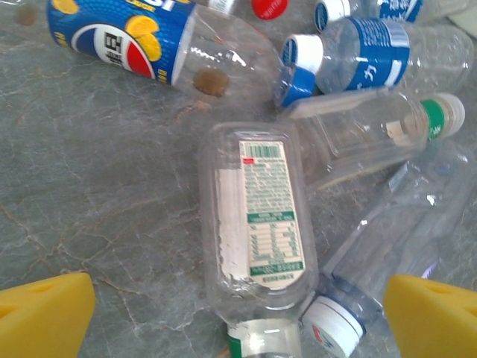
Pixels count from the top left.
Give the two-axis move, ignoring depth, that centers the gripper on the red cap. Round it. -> Right by 2 cm, up by 9 cm
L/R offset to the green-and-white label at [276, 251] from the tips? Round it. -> Right by 2 cm
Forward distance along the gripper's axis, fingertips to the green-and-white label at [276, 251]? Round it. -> 5 cm
